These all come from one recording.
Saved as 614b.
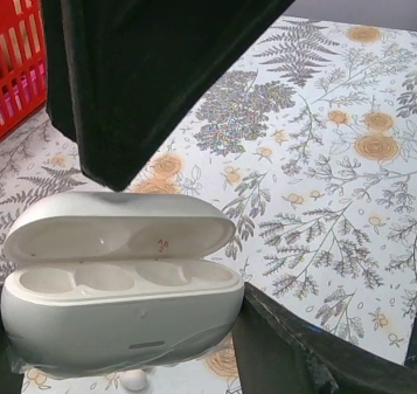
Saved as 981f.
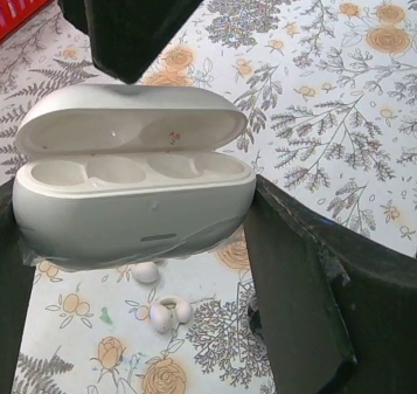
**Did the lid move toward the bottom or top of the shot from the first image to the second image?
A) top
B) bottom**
A

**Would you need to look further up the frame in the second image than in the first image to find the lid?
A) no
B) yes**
B

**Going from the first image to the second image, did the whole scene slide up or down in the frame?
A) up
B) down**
A

